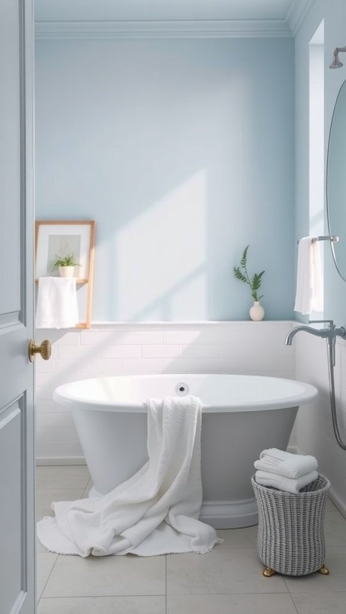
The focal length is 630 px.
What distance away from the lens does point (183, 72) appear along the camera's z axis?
4.17 m

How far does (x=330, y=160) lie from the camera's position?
3.35 meters

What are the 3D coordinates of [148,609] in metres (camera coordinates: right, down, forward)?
(-0.09, 1.10, 2.27)

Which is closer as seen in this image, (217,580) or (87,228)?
(217,580)

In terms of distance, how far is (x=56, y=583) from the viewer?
8.09ft

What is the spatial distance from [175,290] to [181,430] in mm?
1497

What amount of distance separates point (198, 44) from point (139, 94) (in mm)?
512

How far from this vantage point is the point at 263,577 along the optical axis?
98.2 inches

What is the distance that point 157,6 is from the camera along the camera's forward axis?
3.92 m

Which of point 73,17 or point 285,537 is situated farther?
point 73,17

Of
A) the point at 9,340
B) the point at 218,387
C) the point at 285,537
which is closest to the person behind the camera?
the point at 9,340

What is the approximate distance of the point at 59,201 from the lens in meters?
4.20

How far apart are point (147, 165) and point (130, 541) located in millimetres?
2459

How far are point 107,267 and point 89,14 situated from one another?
163cm

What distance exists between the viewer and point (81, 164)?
4.18 meters

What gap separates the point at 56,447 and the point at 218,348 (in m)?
1.26

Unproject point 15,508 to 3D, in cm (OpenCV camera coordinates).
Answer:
(-42, 53, 166)

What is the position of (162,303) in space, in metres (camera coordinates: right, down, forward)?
(-0.07, -0.03, 4.23)

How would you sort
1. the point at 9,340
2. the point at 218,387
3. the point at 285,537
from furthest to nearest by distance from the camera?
the point at 218,387
the point at 285,537
the point at 9,340

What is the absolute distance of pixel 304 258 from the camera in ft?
11.4

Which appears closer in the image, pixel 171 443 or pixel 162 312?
pixel 171 443

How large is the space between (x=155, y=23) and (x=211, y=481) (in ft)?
9.57

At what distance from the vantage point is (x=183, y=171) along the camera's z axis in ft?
13.8
